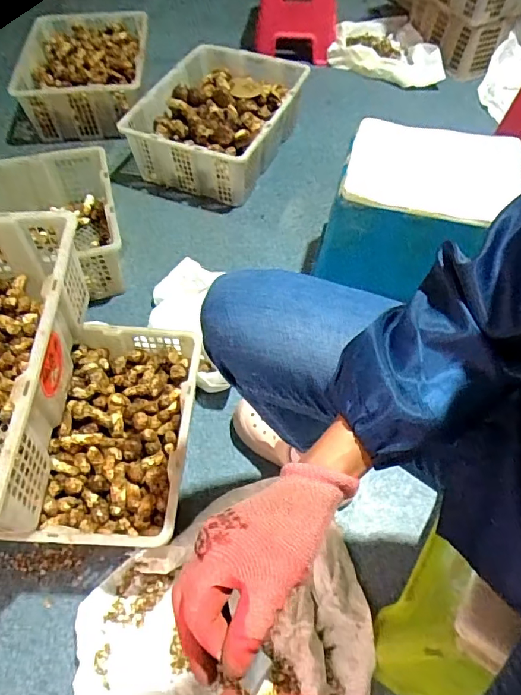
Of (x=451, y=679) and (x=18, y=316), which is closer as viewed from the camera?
(x=451, y=679)

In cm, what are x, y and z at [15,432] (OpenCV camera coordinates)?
(-27.7, 9.6, 53.7)

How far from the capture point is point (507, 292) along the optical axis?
0.337m

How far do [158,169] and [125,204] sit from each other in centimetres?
12.5

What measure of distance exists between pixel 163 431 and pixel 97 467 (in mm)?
112

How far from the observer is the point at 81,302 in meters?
0.813

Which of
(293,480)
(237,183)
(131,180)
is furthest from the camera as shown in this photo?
(131,180)

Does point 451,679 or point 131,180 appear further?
point 131,180

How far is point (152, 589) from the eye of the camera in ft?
2.394

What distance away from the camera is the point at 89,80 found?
4.269 feet

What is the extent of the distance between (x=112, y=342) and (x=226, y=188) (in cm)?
54.0

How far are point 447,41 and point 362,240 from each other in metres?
1.057

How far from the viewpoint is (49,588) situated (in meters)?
0.736

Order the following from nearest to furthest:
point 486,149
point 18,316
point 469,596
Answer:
point 469,596
point 18,316
point 486,149

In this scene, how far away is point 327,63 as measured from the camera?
5.052 feet

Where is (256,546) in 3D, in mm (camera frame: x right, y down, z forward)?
(-3, 129, 309)

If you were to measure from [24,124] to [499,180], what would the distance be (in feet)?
4.258

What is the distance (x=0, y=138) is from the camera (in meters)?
1.325

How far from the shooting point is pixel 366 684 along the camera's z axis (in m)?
0.637

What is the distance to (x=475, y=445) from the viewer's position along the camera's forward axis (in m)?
0.397

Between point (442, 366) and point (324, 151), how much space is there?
44.35 inches

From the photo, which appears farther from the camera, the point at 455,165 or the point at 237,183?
the point at 237,183

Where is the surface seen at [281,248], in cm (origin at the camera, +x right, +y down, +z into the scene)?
(5.2, -23.9, 114.9)
